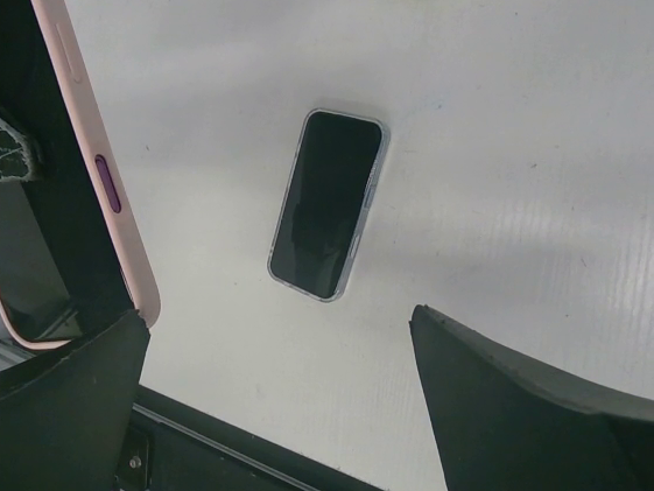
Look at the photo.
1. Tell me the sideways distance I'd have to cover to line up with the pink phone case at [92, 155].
Left: 5.7 centimetres
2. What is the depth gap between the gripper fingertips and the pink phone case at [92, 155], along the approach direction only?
3.2 centimetres
